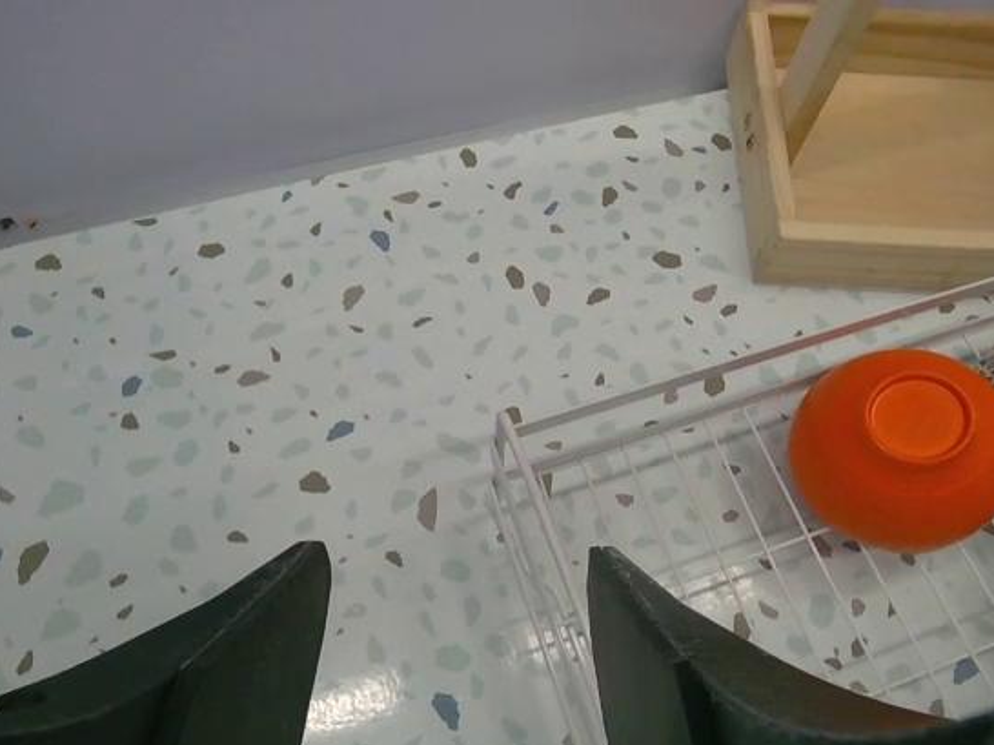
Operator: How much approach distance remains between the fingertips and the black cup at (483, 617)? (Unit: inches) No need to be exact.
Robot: Not visible.
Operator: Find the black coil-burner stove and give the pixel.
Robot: Not in this picture.
